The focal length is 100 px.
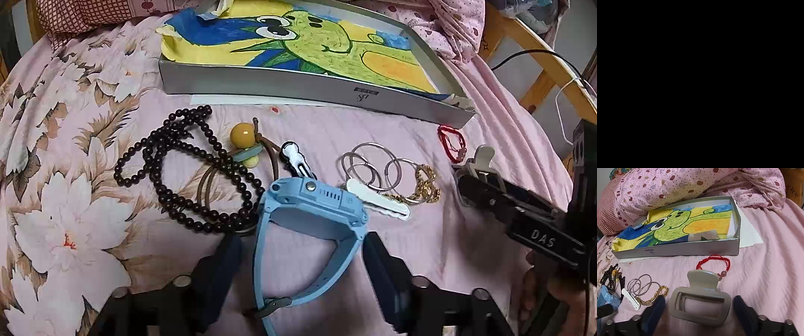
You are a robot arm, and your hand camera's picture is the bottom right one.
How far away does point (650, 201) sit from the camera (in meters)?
0.32

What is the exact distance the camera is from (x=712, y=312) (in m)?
0.10

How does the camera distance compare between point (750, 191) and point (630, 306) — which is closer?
point (630, 306)

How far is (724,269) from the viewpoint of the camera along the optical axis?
5.80 inches

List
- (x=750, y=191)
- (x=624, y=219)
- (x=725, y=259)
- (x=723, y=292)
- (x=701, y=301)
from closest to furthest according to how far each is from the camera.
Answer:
1. (x=723, y=292)
2. (x=701, y=301)
3. (x=725, y=259)
4. (x=750, y=191)
5. (x=624, y=219)

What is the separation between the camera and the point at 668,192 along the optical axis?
302 millimetres

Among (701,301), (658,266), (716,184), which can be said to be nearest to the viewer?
(701,301)

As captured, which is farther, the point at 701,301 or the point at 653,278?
the point at 653,278

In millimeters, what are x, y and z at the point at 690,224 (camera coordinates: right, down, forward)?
(-26, -74, 272)

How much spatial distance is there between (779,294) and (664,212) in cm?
43.3

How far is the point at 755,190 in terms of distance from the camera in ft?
0.95

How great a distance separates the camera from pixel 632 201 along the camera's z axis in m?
0.31

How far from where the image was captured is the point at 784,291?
0.293 feet

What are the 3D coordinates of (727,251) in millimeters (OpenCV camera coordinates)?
(42, -2, 158)

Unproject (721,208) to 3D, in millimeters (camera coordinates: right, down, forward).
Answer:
(65, -142, 311)

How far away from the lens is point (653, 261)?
0.647ft

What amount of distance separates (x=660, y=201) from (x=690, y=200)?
109mm

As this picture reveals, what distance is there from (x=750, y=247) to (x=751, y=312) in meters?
0.12

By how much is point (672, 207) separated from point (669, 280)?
12.65 inches

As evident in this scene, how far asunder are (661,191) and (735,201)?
10.10 inches

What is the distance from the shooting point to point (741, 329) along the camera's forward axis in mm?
79

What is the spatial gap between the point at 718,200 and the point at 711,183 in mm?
69

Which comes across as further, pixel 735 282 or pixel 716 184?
pixel 716 184
